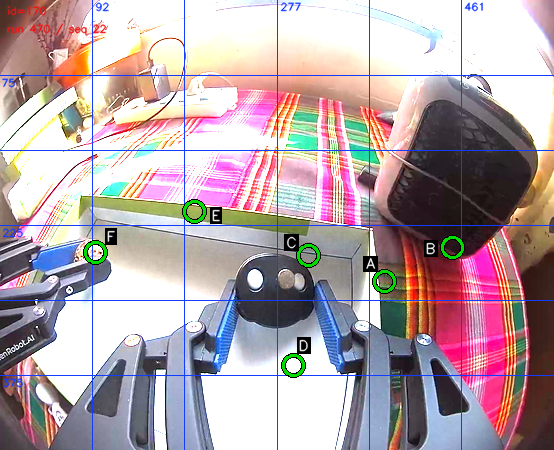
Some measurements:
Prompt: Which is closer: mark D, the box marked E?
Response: Of mark D and the box marked E, the camera is closer to mark D.

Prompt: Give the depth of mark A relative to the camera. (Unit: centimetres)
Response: Looking through the camera, mark A is about 13.5 centimetres away.

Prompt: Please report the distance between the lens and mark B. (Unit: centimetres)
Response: The distance from the camera to mark B is 12.5 centimetres.

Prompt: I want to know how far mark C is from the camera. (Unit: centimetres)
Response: In camera coordinates, mark C has a depth of 14.2 centimetres.

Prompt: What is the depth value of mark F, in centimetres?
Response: The camera sees mark F at a depth of 11.1 centimetres.

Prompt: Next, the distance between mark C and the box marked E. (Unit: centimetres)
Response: In the real scene, mark C and the box marked E are separated by 8.0 centimetres, point to point.

